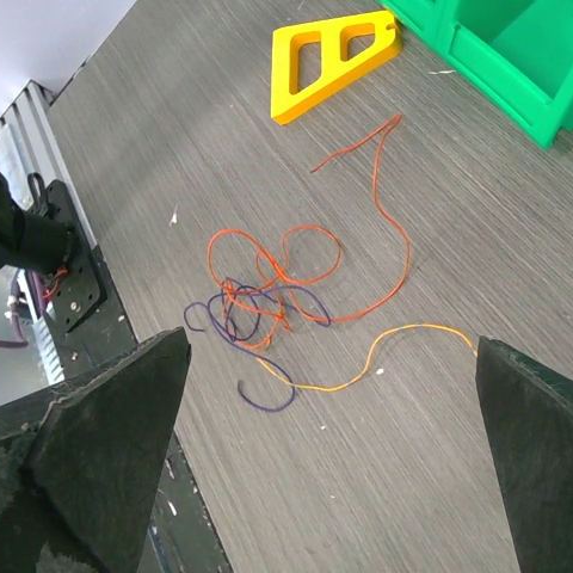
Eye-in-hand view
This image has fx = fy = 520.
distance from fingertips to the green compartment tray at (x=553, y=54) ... 33cm
